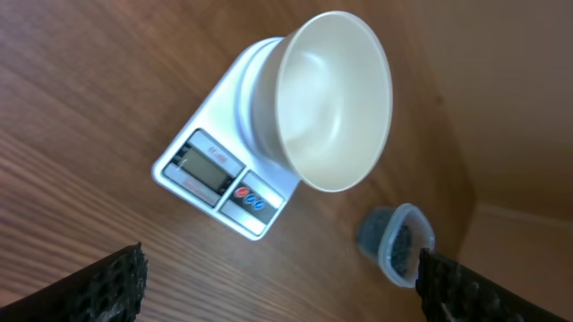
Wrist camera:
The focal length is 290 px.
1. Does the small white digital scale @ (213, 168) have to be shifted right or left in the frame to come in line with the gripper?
right
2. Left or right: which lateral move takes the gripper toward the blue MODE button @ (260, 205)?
left
